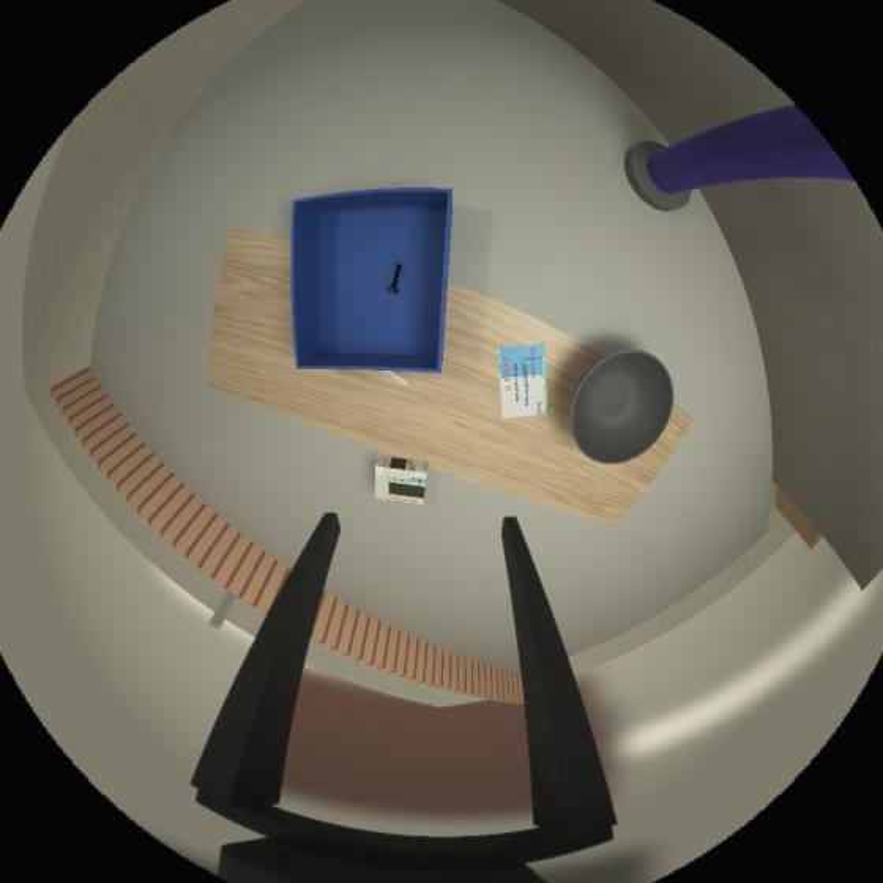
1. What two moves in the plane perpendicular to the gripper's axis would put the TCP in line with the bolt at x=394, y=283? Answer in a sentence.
The alignment correction needed for the bolt at x=394, y=283 in the tool frame is 4.0 cm to the left and 9.6 cm up.
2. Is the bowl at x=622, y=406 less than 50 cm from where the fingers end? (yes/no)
Yes.
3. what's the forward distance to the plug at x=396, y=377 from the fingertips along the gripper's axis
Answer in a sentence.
For the fingertips to be even with the plug at x=396, y=377, the arm must advance 23.0 cm.
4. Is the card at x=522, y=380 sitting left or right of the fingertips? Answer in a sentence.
The card at x=522, y=380 is positioned to the gripper's right.
